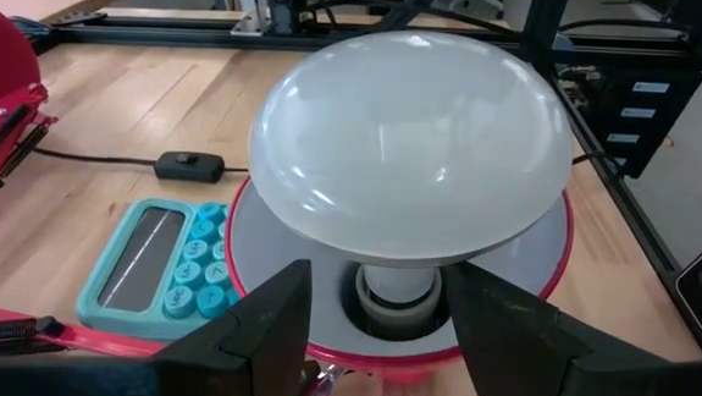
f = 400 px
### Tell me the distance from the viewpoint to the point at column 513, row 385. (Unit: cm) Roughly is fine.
Looks like 7 cm.

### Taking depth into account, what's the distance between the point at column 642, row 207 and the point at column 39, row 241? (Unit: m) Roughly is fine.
Approximately 0.50 m.

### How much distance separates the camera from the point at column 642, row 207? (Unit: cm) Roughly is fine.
34 cm, roughly.

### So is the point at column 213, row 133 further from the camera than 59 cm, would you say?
No.

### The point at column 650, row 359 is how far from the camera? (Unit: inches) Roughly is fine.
Somewhere near 2 in.

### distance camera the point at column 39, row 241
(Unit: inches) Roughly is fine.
I'd say 12 in.

